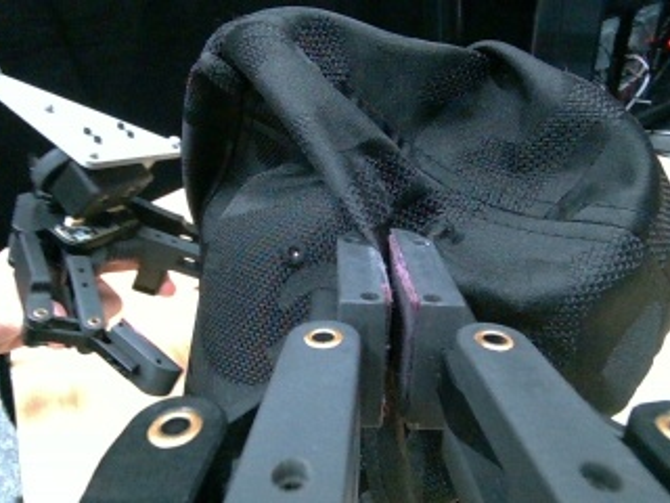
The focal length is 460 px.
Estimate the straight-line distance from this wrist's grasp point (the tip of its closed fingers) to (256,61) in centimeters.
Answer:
6.7

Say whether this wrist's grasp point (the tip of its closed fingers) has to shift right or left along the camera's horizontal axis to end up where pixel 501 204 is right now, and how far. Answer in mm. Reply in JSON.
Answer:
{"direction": "right", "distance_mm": 34}

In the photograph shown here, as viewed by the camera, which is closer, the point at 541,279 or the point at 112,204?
the point at 541,279

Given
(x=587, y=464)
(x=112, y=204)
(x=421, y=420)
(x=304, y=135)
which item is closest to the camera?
(x=587, y=464)

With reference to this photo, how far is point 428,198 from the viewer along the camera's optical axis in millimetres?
126

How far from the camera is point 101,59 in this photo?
1.074 m

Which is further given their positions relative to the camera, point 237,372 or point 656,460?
point 237,372

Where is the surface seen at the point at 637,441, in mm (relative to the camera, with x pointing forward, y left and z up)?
(53, -36, -23)

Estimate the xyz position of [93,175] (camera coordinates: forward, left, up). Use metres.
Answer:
(0.228, 0.120, 0.038)

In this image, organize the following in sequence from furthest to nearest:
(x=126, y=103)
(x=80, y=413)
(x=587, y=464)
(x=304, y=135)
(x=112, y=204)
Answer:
(x=126, y=103) > (x=80, y=413) > (x=112, y=204) > (x=304, y=135) > (x=587, y=464)

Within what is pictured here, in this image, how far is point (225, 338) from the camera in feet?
0.387

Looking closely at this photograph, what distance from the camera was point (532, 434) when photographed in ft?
0.170

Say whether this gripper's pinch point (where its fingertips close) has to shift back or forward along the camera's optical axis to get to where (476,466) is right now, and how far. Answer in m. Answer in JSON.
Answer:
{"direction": "back", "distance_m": 0.048}

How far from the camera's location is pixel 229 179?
0.512 feet

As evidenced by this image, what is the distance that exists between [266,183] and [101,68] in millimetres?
1157

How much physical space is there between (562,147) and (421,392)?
0.271ft

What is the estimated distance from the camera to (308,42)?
5.21 inches

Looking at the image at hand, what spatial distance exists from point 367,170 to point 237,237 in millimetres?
39

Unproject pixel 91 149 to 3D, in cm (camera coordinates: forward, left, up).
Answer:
(22.3, 11.8, 4.9)

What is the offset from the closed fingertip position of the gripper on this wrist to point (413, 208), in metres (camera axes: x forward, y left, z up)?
(0.012, -0.010, 0.018)

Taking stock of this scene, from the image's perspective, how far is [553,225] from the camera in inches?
4.40

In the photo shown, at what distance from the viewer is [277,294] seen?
112 millimetres

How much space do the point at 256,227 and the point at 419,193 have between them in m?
0.045

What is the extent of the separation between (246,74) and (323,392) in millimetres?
100

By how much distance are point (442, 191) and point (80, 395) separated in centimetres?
33.2

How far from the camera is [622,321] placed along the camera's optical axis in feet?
0.327
